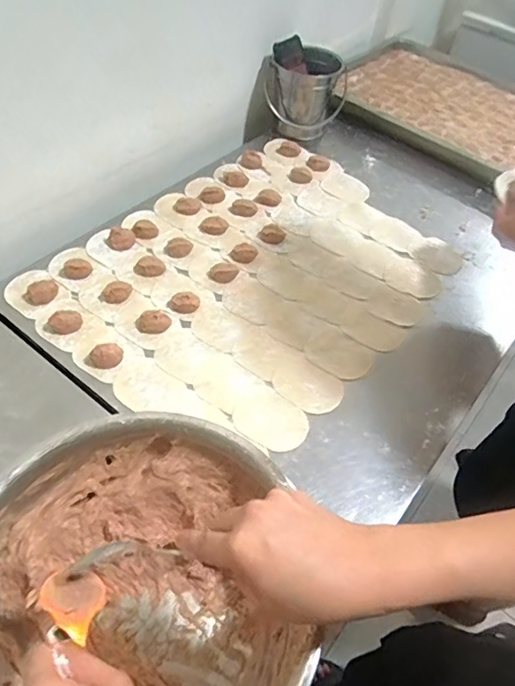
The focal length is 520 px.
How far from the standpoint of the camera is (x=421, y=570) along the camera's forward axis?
11.54 inches

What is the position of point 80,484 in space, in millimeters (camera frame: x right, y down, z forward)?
(-165, 132, 484)

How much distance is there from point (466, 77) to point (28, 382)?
1.195 m

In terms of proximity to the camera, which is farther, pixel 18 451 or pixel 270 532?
pixel 18 451

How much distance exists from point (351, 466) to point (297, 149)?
0.667 metres

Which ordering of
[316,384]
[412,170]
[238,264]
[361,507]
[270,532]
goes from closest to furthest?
[270,532] → [361,507] → [316,384] → [238,264] → [412,170]

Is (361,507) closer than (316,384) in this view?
Yes

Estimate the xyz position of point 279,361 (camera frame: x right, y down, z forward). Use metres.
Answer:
(0.029, 0.024, 0.686)

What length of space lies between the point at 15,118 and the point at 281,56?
1.697 ft

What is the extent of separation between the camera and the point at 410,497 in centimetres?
57.8

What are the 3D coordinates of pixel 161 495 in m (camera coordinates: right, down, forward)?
(-0.091, 0.145, 0.496)

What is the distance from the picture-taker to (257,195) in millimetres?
891

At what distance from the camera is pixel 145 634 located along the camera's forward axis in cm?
47.5

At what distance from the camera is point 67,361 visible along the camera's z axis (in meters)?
0.653

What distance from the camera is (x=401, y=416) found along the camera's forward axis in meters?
0.649

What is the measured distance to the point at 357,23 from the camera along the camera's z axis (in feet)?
4.054

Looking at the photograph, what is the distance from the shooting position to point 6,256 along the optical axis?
0.798 meters

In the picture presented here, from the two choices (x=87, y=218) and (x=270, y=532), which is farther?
(x=87, y=218)

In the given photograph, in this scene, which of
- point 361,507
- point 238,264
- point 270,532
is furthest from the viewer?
point 238,264

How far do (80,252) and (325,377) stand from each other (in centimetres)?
40.9

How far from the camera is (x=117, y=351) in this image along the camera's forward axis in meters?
0.654

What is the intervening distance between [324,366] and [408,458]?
0.157m

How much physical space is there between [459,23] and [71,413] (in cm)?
151.1
